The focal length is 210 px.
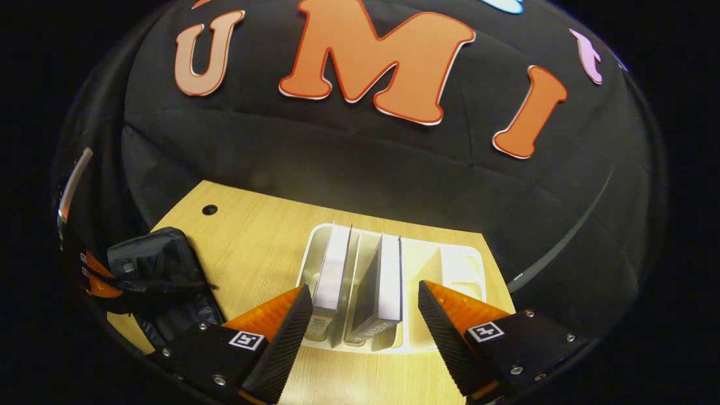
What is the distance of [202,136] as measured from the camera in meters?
0.460

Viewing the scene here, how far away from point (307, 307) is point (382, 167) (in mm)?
421

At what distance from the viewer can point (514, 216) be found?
56.8cm

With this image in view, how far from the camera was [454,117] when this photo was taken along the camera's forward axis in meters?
0.368

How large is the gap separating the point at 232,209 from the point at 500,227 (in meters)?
0.908

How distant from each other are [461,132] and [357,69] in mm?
262

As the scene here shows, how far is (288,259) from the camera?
1.550 feet

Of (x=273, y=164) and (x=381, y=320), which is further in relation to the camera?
(x=273, y=164)

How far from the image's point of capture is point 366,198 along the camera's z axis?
0.593m

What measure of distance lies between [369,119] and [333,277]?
1.132ft

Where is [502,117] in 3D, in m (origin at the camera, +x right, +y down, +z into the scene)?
(0.316, -0.208, 0.342)

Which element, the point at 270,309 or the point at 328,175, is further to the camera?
the point at 328,175

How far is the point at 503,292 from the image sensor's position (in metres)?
0.473

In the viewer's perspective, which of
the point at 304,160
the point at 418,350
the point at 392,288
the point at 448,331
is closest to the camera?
the point at 448,331

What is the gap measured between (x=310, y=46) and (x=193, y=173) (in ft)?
2.118

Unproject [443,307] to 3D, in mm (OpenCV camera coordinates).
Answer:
(51, 73, 104)

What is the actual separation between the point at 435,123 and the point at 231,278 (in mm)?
597

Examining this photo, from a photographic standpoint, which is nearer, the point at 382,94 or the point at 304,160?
the point at 382,94

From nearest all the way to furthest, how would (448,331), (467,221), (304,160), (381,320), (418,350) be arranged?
(448,331) < (381,320) < (418,350) < (304,160) < (467,221)

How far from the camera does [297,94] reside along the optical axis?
36.7cm

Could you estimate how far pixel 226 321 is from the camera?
288 mm

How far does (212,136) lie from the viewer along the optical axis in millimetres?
462

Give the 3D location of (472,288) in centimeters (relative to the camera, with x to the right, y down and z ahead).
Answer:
(20.6, 18.1, 31.1)
